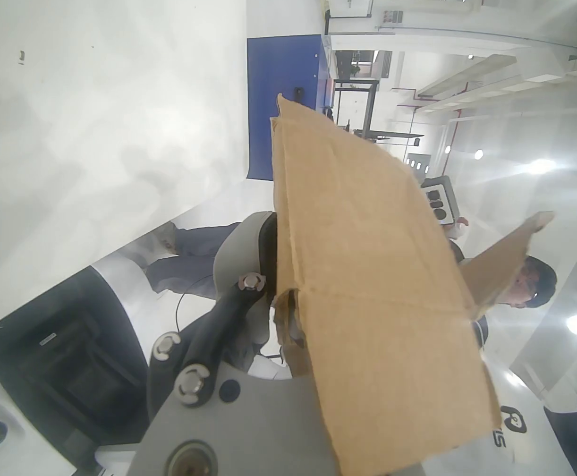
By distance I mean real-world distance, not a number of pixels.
Straight-line distance, point <119, 438> to point <85, 86>? Answer: 35.3 inches
In this picture, how far from the camera is point <489, 79>? Answer: 204.4 inches
Say the depth of point <132, 401>. Answer: 26.5 inches
From the camera's point of view, how much farther is point <419, 47> than point <119, 438>? Answer: 165.9 inches
